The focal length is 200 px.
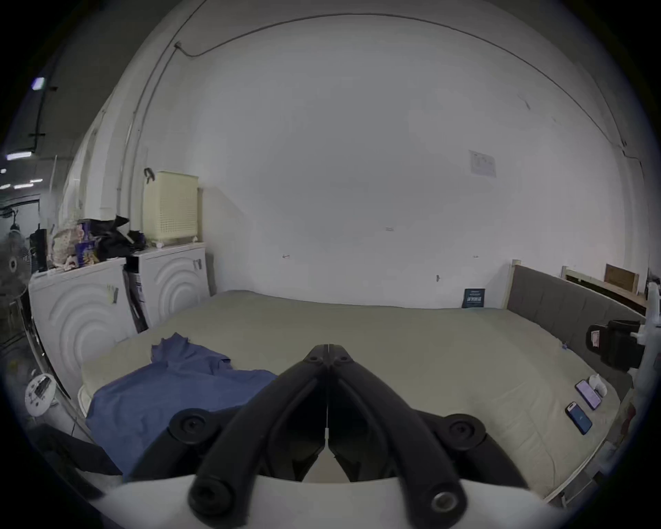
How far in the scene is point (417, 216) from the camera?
42.45 inches

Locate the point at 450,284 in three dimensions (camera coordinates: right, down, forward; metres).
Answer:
(0.771, 0.124, 1.110)

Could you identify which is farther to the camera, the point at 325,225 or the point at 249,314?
the point at 325,225

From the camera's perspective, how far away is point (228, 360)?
56.2 centimetres

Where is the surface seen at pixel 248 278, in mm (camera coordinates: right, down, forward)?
(-588, 94, 1313)

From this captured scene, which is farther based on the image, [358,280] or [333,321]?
[358,280]

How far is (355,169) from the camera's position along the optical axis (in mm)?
1085

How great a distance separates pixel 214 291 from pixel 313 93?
1676 mm

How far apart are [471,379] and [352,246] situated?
3.016 ft

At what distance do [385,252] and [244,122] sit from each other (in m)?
1.395

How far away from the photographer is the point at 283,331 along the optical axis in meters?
0.811

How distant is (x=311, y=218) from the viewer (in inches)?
46.19

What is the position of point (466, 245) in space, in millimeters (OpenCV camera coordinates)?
(867, -127, 1054)

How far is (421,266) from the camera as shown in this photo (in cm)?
112.2

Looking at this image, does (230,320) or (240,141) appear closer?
(230,320)

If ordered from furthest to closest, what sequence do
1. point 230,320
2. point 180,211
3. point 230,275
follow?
point 230,275 → point 180,211 → point 230,320

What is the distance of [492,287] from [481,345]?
66.6 centimetres

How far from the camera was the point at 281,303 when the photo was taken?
112.9 centimetres

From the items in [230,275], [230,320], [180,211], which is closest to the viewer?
[230,320]

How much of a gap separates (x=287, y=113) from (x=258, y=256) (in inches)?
40.63

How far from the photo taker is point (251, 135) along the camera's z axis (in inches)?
44.38

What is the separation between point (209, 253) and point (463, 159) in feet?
6.409

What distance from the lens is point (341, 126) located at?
3.418 feet
